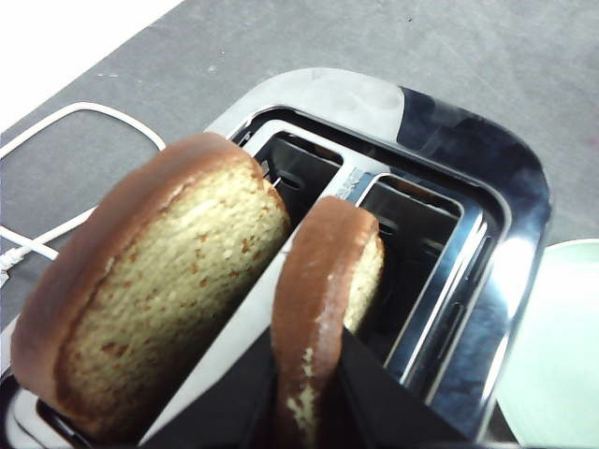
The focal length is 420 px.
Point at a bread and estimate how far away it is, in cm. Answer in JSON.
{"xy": [148, 280], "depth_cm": 13.0}
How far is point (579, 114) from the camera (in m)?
0.444
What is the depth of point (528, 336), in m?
0.322
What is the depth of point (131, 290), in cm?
12.6
